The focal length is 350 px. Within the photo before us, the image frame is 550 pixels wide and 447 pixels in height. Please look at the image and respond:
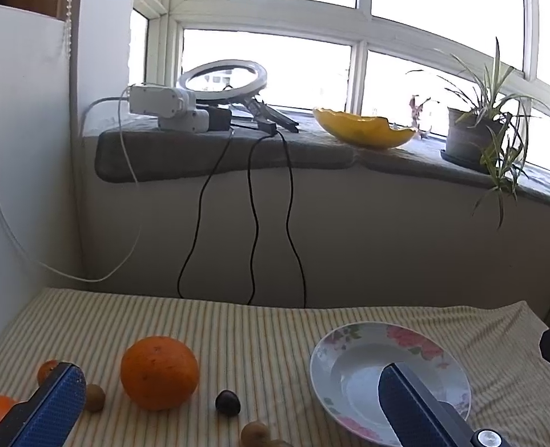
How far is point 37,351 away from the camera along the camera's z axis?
0.994 ft

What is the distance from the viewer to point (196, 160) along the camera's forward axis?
0.531 meters

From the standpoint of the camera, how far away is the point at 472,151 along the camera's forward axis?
62.6 cm

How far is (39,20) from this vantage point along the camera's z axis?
0.335 meters

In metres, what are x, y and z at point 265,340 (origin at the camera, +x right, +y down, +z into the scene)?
(-0.010, 0.135, 0.390)

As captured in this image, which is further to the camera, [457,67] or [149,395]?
[457,67]

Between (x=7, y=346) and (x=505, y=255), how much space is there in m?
0.912

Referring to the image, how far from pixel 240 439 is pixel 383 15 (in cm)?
143.3

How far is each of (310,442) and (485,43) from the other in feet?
5.558

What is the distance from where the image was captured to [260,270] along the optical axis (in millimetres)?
599

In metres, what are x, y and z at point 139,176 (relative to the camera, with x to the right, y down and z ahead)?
(-0.213, -0.078, 0.527)

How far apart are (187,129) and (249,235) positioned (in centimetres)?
20.3

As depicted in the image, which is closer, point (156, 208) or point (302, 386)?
point (302, 386)

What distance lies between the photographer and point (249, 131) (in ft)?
1.916

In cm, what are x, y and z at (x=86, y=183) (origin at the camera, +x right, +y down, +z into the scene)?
(-31.4, -7.5, 52.9)

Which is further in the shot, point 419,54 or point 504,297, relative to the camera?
point 419,54

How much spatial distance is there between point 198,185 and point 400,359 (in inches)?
15.08

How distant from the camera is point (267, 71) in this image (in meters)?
0.902

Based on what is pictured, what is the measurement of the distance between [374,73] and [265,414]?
1.293m

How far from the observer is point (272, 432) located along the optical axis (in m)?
0.271

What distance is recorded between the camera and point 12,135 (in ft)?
1.088

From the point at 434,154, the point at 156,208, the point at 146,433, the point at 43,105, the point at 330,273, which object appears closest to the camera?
the point at 146,433

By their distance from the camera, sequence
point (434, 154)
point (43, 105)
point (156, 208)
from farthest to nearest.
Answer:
point (434, 154) > point (156, 208) > point (43, 105)
